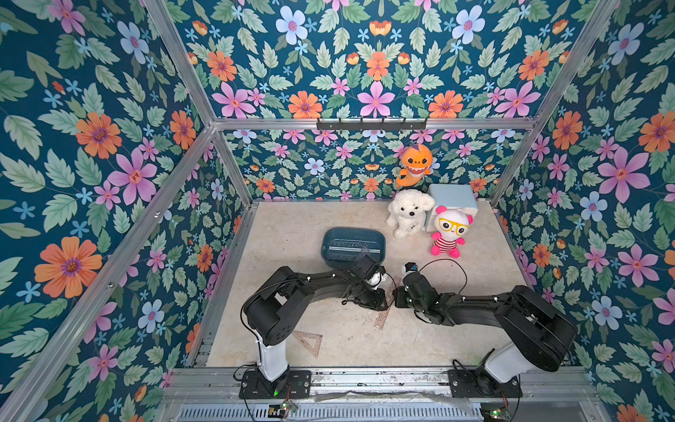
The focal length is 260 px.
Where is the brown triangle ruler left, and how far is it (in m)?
(300, 336), 0.847 m
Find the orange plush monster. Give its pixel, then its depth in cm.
(417, 159), 98.6 cm
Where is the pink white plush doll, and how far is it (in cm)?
(452, 226), 94.3 cm
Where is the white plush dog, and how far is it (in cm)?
(407, 208), 96.7 cm
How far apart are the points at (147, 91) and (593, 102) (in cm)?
125.4
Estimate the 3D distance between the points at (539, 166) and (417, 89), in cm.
54.5
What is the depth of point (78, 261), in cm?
52.5
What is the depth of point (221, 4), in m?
0.696
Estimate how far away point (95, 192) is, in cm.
56.0
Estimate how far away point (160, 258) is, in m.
0.746
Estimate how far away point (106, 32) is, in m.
0.582
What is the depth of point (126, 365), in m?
0.634
